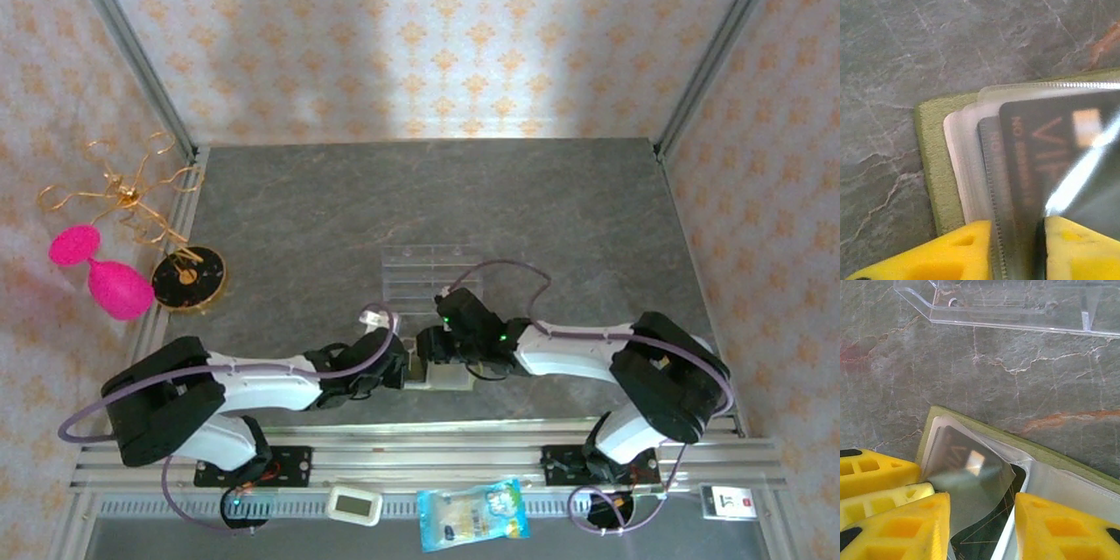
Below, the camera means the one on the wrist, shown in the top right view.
Please give the three-axis offset from the jaws to the dark credit card at x=1032, y=154. Measure in cm. Number only. Count right and down and forward as positive.
+0.3, -1.6, +1.7
